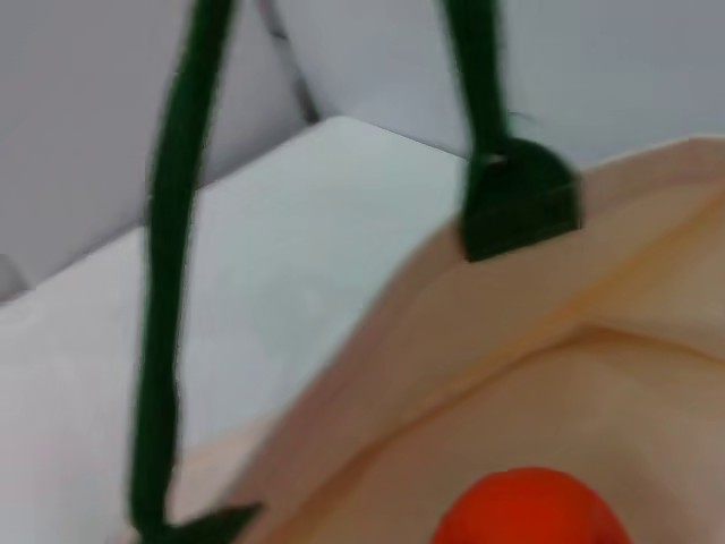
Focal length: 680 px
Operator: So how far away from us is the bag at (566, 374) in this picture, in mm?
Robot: 373 mm
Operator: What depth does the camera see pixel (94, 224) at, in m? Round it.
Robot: 0.74 m
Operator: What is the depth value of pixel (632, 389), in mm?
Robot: 352 mm
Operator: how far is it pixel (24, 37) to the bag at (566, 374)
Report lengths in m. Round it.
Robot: 0.59 m
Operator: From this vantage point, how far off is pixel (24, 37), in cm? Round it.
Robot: 65 cm
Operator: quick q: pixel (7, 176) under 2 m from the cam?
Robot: Yes
